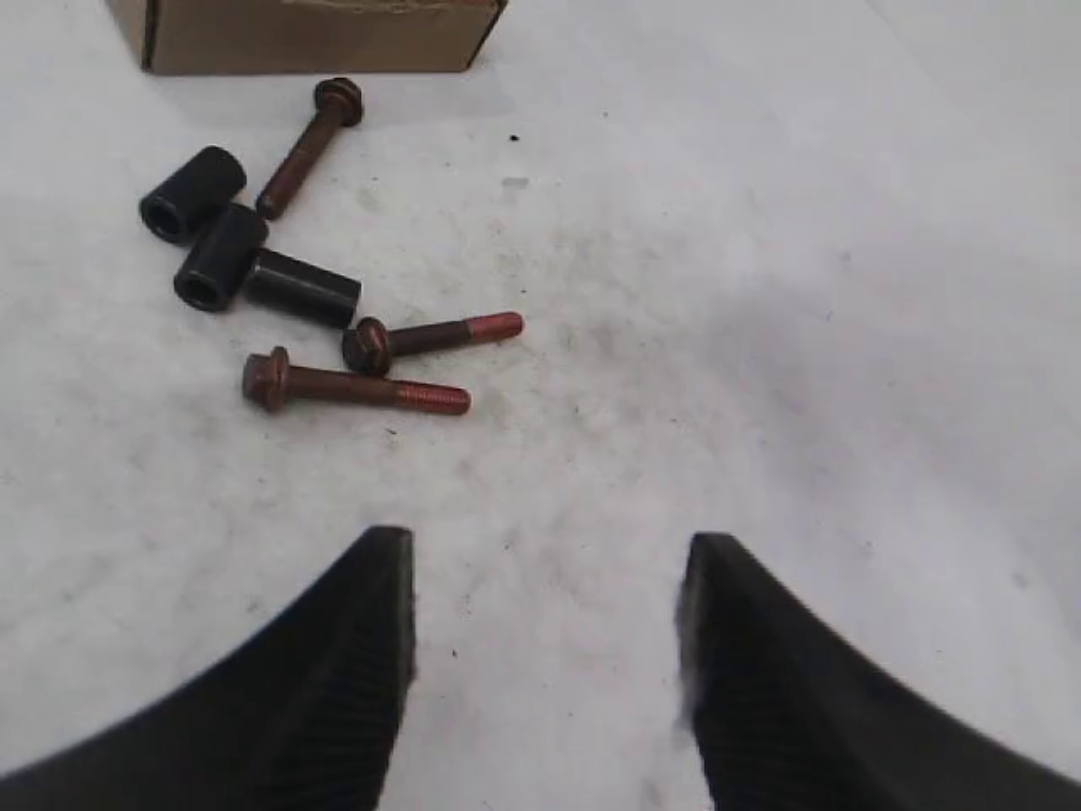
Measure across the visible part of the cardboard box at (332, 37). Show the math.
Real size ~ 15.1 cm
Endpoints: (125, 37), (487, 37)
Size in the image = 487 - 125 = 362 px
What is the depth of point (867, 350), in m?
0.430
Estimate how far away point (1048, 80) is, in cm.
65.2
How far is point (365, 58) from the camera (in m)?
0.356
